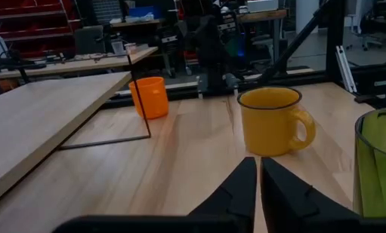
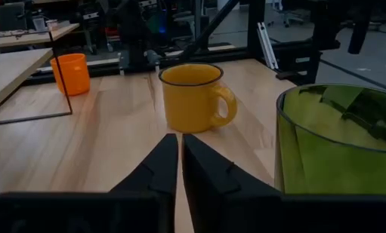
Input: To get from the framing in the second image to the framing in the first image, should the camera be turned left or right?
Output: Left.
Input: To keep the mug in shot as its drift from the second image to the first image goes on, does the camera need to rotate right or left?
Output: Right.
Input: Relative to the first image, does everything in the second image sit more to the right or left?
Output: Left.
